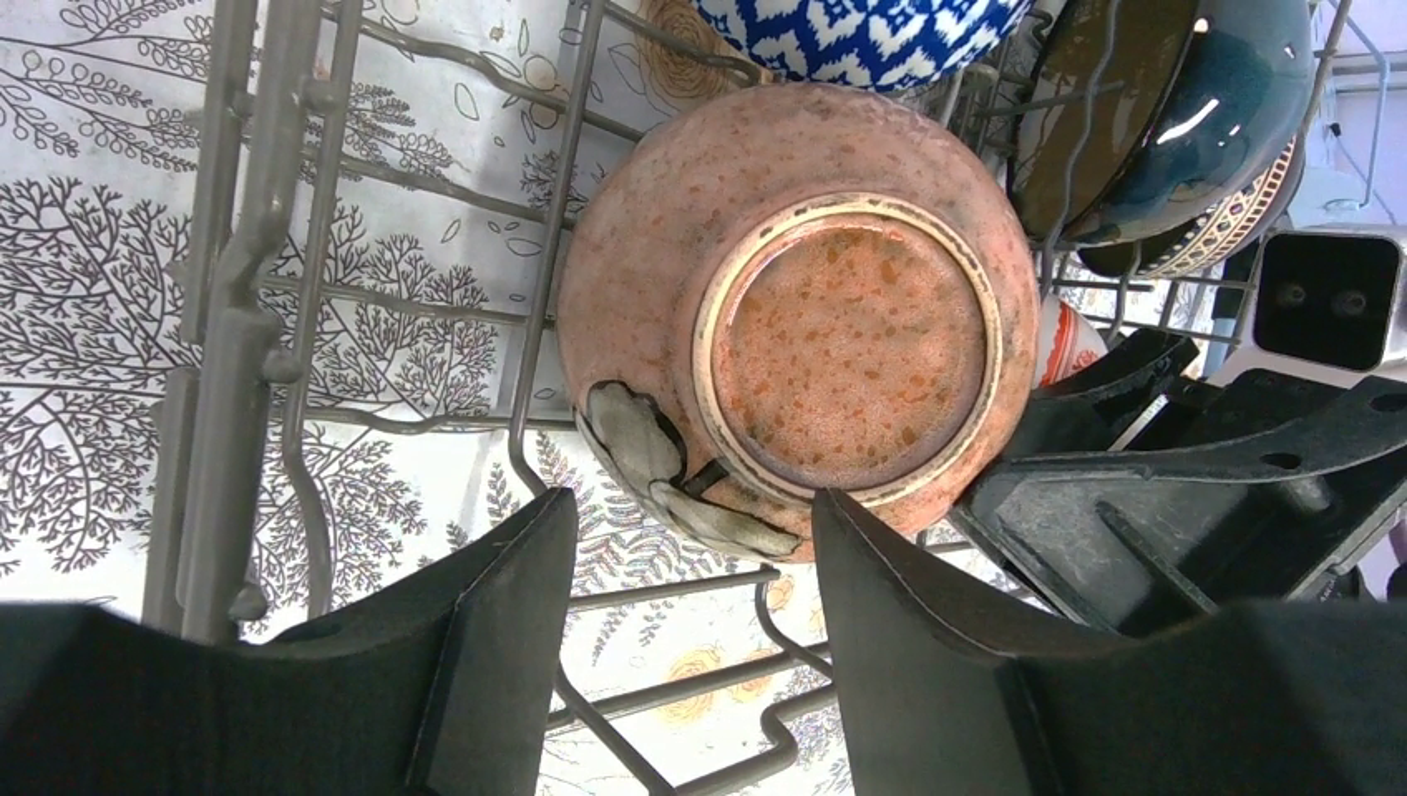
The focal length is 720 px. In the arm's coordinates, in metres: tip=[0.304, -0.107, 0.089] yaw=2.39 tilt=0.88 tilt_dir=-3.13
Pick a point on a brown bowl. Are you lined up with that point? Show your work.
Brown bowl: at (798, 307)
Where the gripper would land if lowered straight down: (660, 477)
Error right in the image ≈ 0.027 m
Error up in the image ≈ 0.037 m
Image right, in the arm's axes = (cos(yaw), sin(yaw)) = (cos(2.39), sin(2.39)) = (-0.731, 0.683)
Image up, in the arm's axes = (-sin(yaw), cos(yaw)) = (-0.683, -0.731)
Move = error right · image right + error up · image up = 0.027 · (-0.731, 0.683) + 0.037 · (-0.683, -0.731) = (-0.045, -0.009) m
New position = tip + move = (0.304, -0.107) + (-0.045, -0.009) = (0.259, -0.116) m
Distance to move = √((-0.045)² + (-0.009)²) = 0.046 m
Lined up (within 0.02 m)? 0.046 ≥ 0.02, so no
